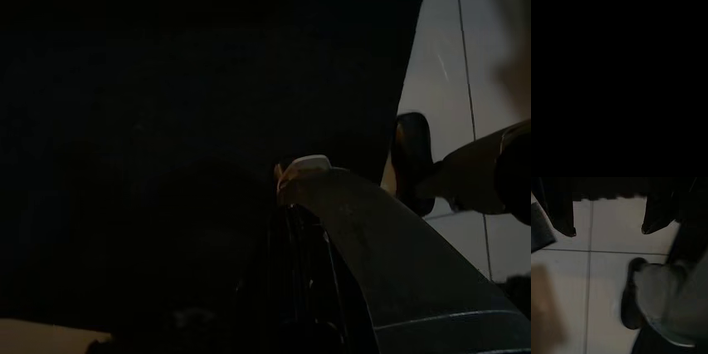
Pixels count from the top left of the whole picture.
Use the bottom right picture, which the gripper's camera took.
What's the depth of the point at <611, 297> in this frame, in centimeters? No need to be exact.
About 59 centimeters from the camera.
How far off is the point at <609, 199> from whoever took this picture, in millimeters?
Roughly 628 millimeters from the viewpoint.
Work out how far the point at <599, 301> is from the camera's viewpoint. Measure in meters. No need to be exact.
About 0.58 meters.
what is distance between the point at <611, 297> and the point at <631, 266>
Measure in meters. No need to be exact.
Close to 0.10 meters.
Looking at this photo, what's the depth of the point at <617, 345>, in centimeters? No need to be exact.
It's about 57 centimeters away.
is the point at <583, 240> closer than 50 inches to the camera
Yes
